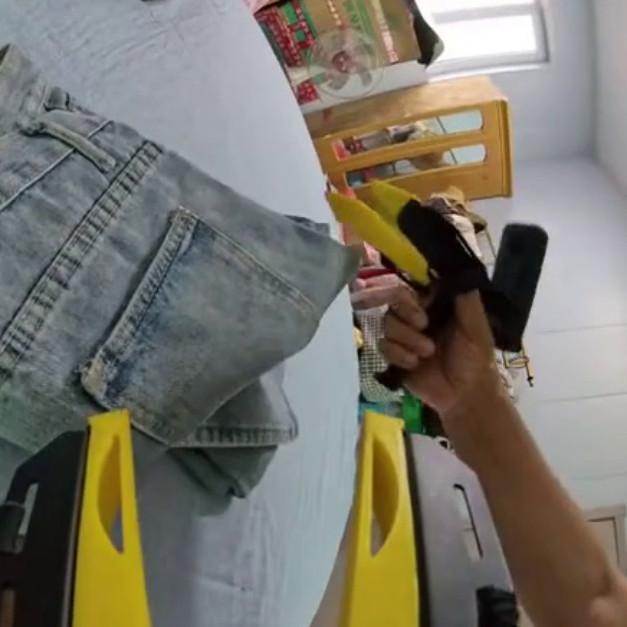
| closer one (the spot at [472, 141], the spot at [547, 318]) | spot at [547, 318] |
| closer one (the spot at [554, 335], the spot at [591, 466]) | spot at [591, 466] |
| closer one (the spot at [219, 521], the spot at [573, 476]) | spot at [219, 521] |
| depth at the spot at [463, 134] (feet) | 11 |
